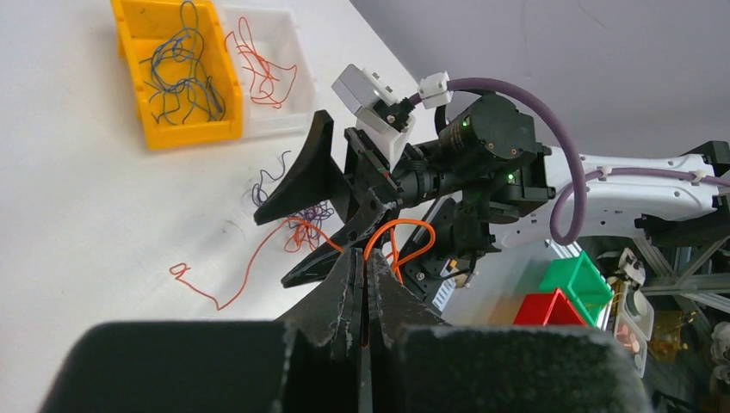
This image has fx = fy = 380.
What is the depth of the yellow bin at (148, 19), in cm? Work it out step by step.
Actual size ~ 12.1 cm
Edges: (132, 82), (227, 53)
Apparent size = sqrt((227 - 132)**2 + (82 - 53)**2) = 99 px
Distance from the camera = focal length * actual size / apparent size = 380 * 12.1 / 99 = 46.4 cm
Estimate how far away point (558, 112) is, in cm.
73.3
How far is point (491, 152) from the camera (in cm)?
29.6
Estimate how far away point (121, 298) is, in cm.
43.5
